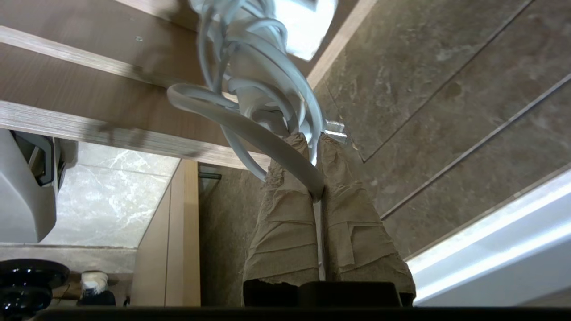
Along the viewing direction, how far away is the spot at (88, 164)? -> 93.4 centimeters
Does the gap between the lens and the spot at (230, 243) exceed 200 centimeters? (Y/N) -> N
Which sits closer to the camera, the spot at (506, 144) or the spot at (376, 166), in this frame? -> the spot at (506, 144)
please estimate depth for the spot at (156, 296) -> 87.9 centimeters
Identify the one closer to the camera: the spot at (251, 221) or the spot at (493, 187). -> the spot at (493, 187)
